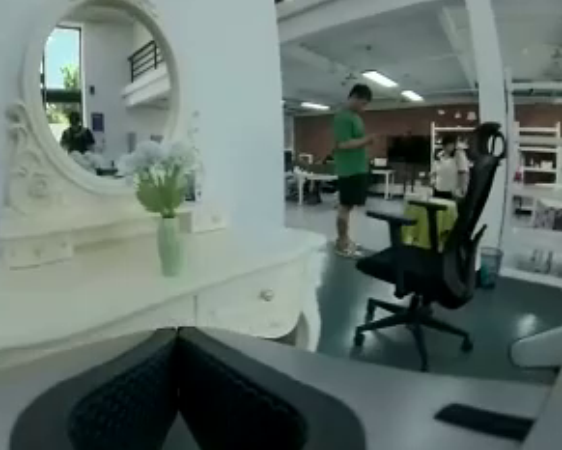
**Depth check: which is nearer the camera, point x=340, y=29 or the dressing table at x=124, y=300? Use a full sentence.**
The nearer to the camera, of point x=340, y=29 and the dressing table at x=124, y=300, is the dressing table at x=124, y=300.

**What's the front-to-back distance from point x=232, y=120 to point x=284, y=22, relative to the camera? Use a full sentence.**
Point x=284, y=22 sits deeper in the scene than point x=232, y=120, by 2.04 meters.

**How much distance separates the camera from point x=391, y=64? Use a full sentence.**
From where the picture was taken, point x=391, y=64 is about 4.75 meters away.

